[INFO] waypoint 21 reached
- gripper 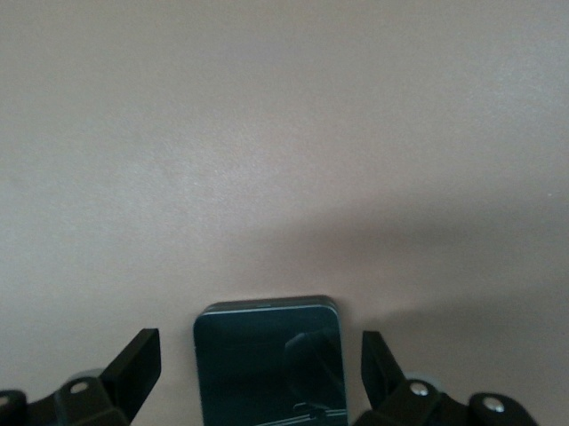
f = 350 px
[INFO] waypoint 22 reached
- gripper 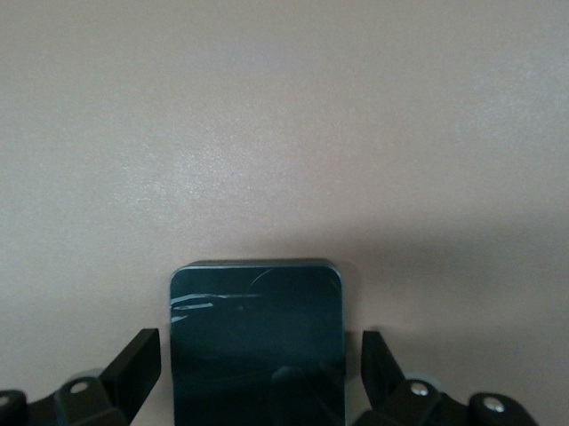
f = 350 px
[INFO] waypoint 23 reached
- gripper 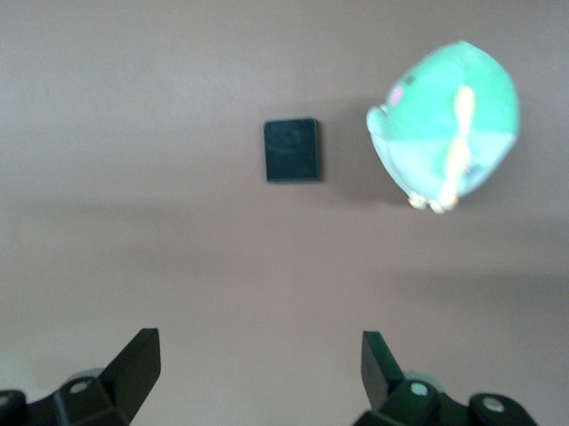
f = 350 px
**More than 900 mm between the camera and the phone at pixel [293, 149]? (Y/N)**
N

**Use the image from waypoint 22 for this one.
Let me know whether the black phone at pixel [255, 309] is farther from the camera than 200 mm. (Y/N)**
N

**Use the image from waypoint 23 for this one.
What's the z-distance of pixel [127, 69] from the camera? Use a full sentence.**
The distance between the lens and pixel [127, 69] is 501 mm.

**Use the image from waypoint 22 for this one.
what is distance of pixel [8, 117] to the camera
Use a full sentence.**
The range from the camera to pixel [8, 117] is 168 mm.

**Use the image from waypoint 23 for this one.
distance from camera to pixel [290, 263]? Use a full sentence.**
The depth of pixel [290, 263] is 505 mm.

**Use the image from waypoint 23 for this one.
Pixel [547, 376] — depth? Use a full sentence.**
The estimated depth of pixel [547, 376] from the camera is 454 mm.

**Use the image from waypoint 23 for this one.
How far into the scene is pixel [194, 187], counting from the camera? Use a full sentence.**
From where the picture was taken, pixel [194, 187] is about 516 mm away.

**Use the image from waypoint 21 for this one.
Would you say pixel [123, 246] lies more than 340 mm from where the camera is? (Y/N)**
N

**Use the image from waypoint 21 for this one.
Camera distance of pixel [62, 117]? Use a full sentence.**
The range from the camera to pixel [62, 117] is 191 mm.

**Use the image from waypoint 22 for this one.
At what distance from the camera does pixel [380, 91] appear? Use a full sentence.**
The camera's distance to pixel [380, 91] comes out to 154 mm.

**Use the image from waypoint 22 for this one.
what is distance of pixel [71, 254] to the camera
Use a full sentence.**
The depth of pixel [71, 254] is 165 mm.

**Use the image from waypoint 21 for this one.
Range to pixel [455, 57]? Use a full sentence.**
The camera depth at pixel [455, 57] is 170 mm.

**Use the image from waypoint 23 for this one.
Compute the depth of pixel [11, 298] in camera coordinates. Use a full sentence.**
Relative to the camera, pixel [11, 298] sits at a depth of 652 mm.

